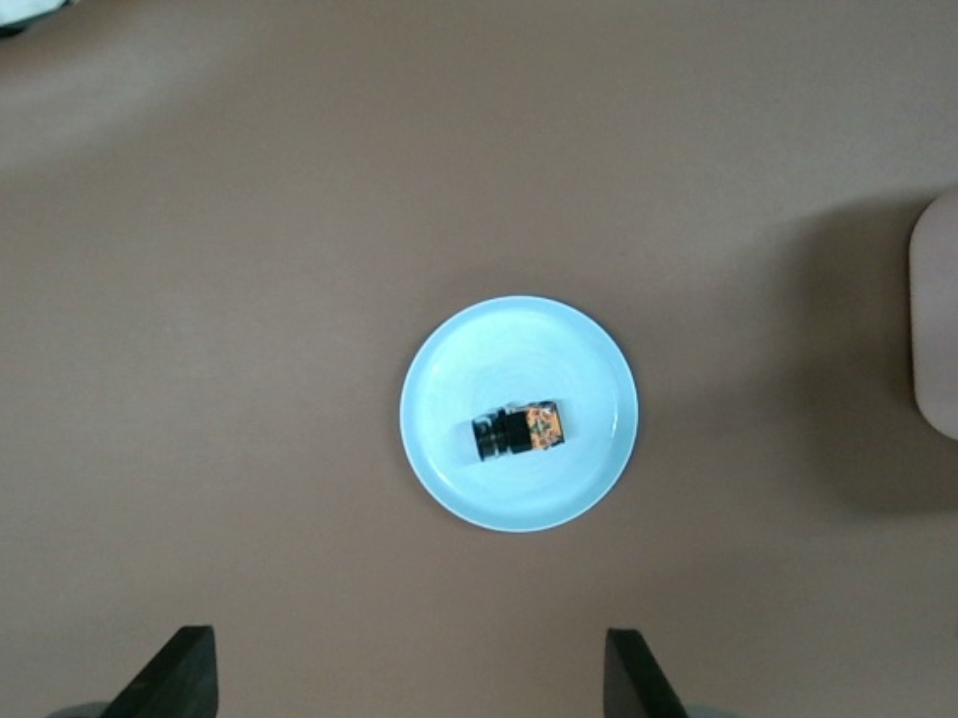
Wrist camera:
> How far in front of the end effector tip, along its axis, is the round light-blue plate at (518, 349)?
14.4 in
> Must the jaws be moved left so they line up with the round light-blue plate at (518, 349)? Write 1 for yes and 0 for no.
0
